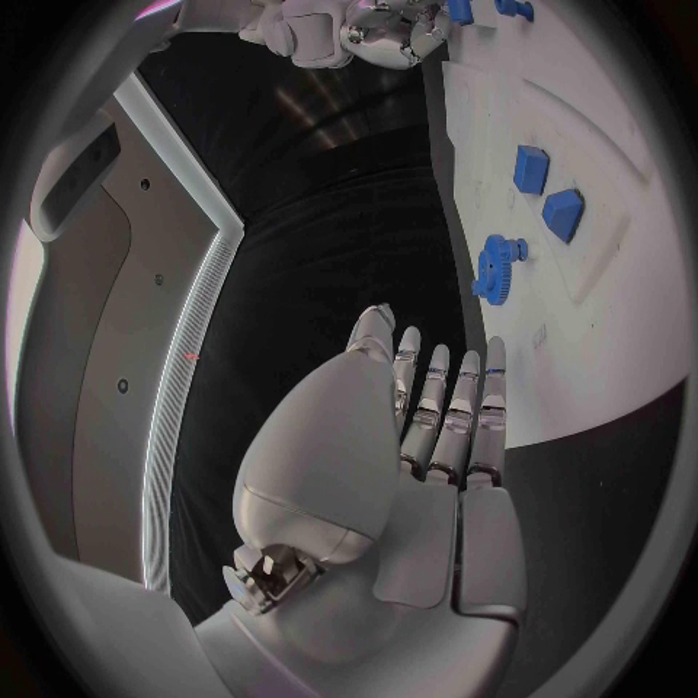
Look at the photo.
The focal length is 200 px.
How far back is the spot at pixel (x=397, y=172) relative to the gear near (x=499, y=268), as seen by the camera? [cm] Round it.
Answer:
Approx. 81 centimetres
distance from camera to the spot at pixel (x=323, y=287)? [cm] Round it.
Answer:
Approx. 85 centimetres
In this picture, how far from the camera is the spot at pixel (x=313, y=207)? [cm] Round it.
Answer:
Approx. 114 centimetres
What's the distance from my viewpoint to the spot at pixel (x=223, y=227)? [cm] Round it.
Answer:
Approx. 137 centimetres
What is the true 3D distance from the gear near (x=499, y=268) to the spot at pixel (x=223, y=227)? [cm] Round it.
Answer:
Approx. 190 centimetres
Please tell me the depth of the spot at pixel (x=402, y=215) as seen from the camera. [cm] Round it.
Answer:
Approx. 81 centimetres
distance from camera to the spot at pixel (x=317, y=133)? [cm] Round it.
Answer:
Approx. 85 centimetres
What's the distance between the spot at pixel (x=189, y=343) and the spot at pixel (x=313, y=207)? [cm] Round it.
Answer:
Approx. 115 centimetres
